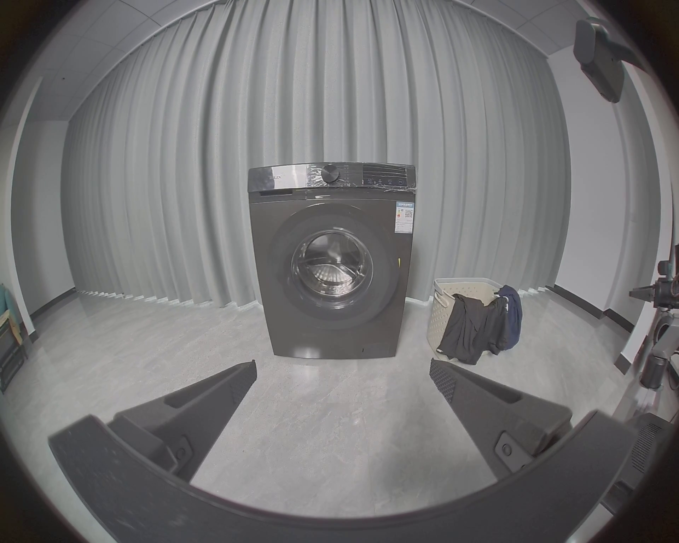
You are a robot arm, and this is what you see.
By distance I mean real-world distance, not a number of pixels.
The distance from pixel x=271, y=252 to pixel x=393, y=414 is 744 millimeters.
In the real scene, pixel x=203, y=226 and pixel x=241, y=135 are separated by 649 millimeters, point to point.
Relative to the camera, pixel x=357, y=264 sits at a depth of 696 millimeters.
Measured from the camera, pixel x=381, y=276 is 683 millimeters away.
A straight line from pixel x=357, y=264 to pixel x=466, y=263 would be 1068 millimeters long.
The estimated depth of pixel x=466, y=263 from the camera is 1248 millimeters.
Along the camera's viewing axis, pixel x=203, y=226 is 1067 millimeters out.
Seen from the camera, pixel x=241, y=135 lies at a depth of 913 millimeters.
